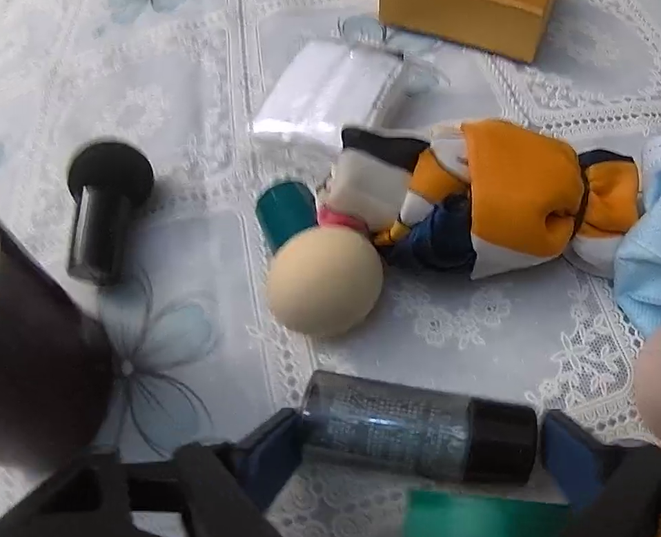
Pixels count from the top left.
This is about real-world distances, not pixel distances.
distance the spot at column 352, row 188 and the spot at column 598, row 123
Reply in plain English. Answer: From the spot at column 352, row 188 to the spot at column 598, row 123 it is 14.4 centimetres.
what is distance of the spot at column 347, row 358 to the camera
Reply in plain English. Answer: The distance from the camera to the spot at column 347, row 358 is 18.1 centimetres.
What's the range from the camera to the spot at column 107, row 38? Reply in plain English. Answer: The spot at column 107, row 38 has a depth from the camera of 29.4 centimetres.
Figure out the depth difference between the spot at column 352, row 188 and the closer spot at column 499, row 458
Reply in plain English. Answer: The spot at column 352, row 188 is farther from the camera than the spot at column 499, row 458 by 3.3 centimetres.
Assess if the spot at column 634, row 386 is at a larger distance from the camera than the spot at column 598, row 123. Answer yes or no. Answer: no
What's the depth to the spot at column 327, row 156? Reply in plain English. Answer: The spot at column 327, row 156 sits 20.7 centimetres from the camera.
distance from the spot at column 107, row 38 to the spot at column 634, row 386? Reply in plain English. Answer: From the spot at column 107, row 38 to the spot at column 634, row 386 it is 35.1 centimetres.
